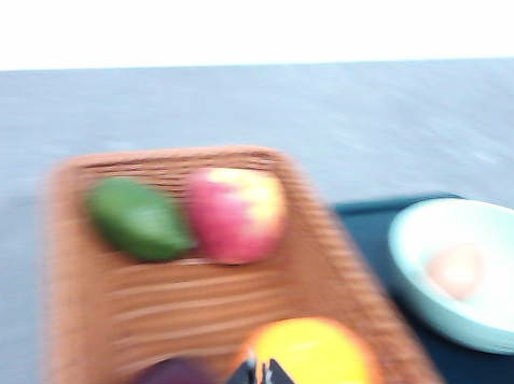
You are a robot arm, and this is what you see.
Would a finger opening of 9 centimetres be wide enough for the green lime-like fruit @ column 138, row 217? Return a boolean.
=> true
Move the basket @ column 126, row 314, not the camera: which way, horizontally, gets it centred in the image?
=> right
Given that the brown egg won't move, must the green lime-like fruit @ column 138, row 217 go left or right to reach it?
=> right
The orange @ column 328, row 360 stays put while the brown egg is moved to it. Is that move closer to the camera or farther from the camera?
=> closer
